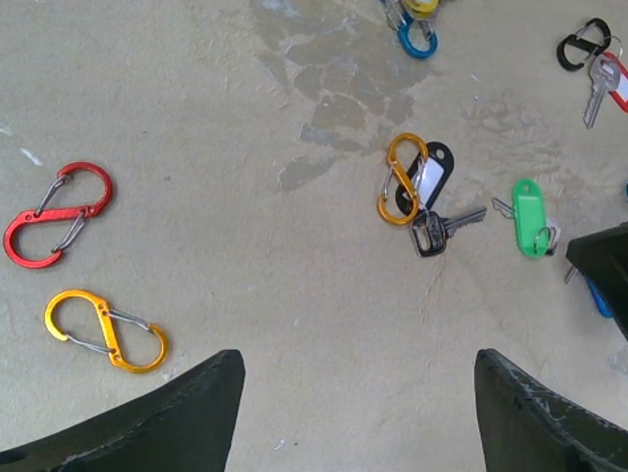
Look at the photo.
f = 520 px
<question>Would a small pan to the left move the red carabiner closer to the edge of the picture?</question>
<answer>no</answer>
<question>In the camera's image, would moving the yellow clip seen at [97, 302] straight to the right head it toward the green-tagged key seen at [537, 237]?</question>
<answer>yes</answer>
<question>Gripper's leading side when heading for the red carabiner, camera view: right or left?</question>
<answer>left</answer>
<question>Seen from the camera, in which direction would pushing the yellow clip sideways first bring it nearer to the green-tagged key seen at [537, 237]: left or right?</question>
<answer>right</answer>
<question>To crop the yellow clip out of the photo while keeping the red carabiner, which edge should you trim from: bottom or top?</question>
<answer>bottom</answer>
